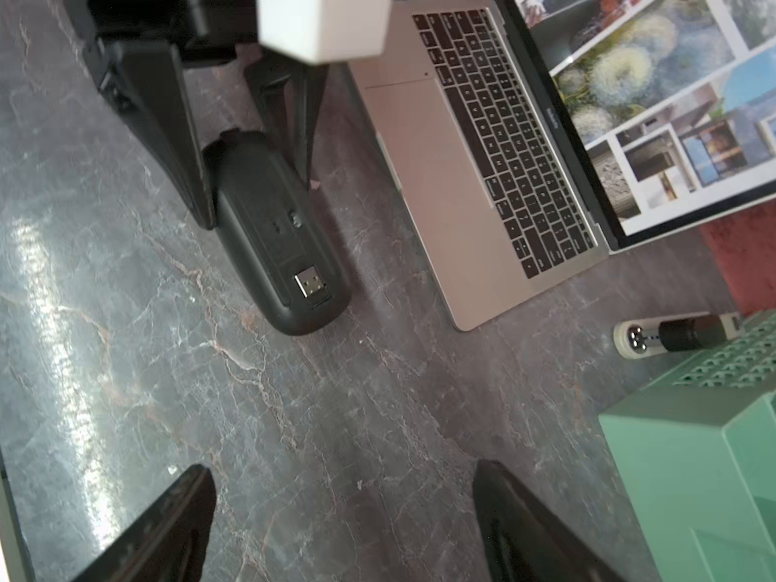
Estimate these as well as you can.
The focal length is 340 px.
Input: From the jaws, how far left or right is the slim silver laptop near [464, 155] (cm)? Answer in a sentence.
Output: To line the gripper up with the slim silver laptop near [464, 155], it needs to move 12 cm right.
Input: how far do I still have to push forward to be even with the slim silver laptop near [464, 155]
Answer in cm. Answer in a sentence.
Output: The slim silver laptop near [464, 155] lies ahead of the gripper tips, along the gripper axis, by 28 cm.
